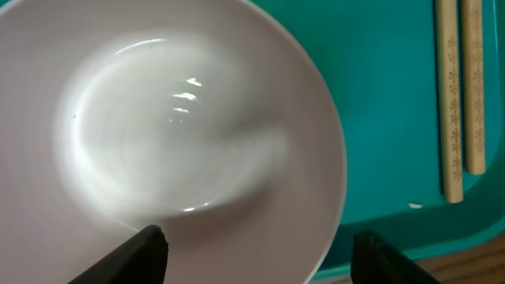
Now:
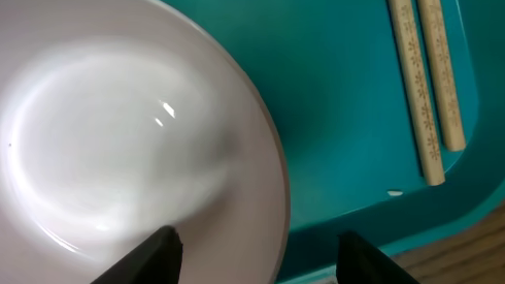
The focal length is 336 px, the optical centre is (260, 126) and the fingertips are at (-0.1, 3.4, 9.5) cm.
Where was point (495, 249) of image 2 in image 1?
[495, 268]
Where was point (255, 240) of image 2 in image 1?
[295, 230]
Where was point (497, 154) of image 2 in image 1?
out of view
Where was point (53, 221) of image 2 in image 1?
[102, 190]
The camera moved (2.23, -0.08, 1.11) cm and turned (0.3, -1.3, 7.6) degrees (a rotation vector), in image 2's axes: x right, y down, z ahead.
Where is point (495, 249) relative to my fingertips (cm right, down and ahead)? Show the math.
In image 1: (495, 268)
Lens distortion: small
Without the rotation = (495, 268) rotated by (-0.3, 1.3, -7.6) degrees = (524, 239)
Parallax in x = 524 − 495 = 29 px
Pixels from centre = 524 − 260 = 264 px
Depth = (focal length × move right − pixels from centre × move ahead) ÷ parallax = (336 × 2.23 − 264 × 1.11) ÷ 29 = (749.28 − 293.04) ÷ 29 = 456.24 ÷ 29 = 15.7 cm
Right of the camera = (x − centre x) × depth ÷ focal length = (495 − 260) × 15.7 ÷ 336 = 11.0 cm
Down from the camera = (y − centre y) × depth ÷ focal length = (249 − 126) × 15.7 ÷ 336 = 5.7 cm
From the fingertips = (right, down, depth) − fingertips = (11.0, 5.7, 15.7) − (-0.1, 3.4, 9.5) = (11.1, 2.3, 6.2) cm
Between the fingers? no
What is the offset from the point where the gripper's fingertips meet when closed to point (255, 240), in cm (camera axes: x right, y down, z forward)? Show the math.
In image 1: (295, 230)
Lens distortion: small
Without the rotation = (295, 230) rotated by (-0.3, 1.3, -7.6) degrees = (316, 226)
Parallax in x = 316 − 255 = 61 px
Pixels from centre = 316 − 260 = 56 px
Depth = (focal length × move right − pixels from centre × move ahead) ÷ parallax = (336 × 2.23 − 56 × 1.11) ÷ 61 = (749.28 − 62.16) ÷ 61 = 687.12 ÷ 61 = 11.3 cm
Right of the camera = (x − centre x) × depth ÷ focal length = (255 − 260) × 11.3 ÷ 336 = -0.2 cm
Down from the camera = (y − centre y) × depth ÷ focal length = (240 − 126) × 11.3 ÷ 336 = 3.8 cm
From the fingertips = (right, down, depth) − fingertips = (-0.2, 3.8, 11.3) − (-0.1, 3.4, 9.5) = (-0.1, 0.4, 1.8) cm
Between the fingers? maybe
